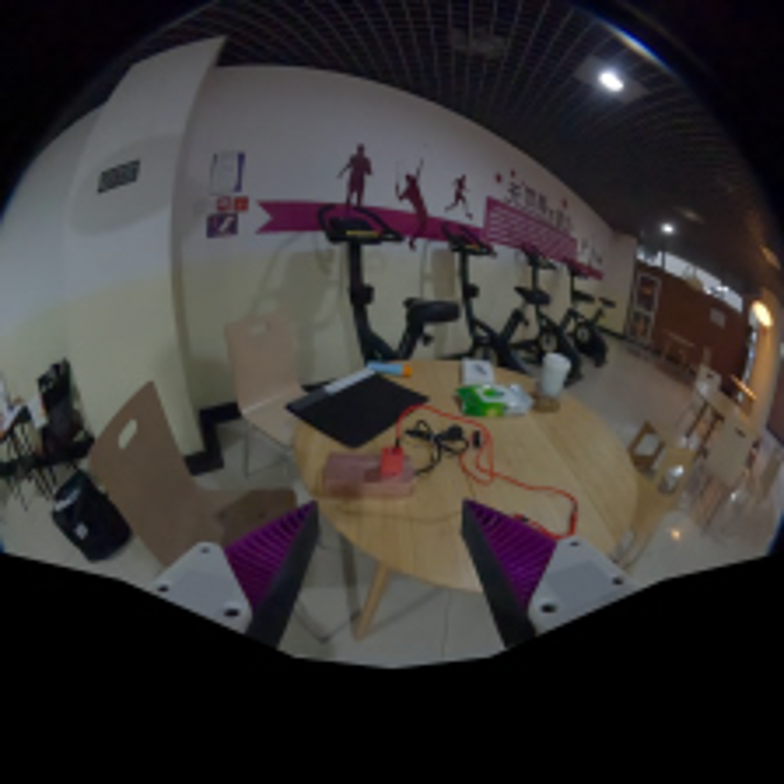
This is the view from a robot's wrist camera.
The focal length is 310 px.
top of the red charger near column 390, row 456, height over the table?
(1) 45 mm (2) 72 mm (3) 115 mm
2
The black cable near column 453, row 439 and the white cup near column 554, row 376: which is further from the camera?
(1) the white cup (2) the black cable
1
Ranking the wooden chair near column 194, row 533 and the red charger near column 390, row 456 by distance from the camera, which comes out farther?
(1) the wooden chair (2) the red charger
1
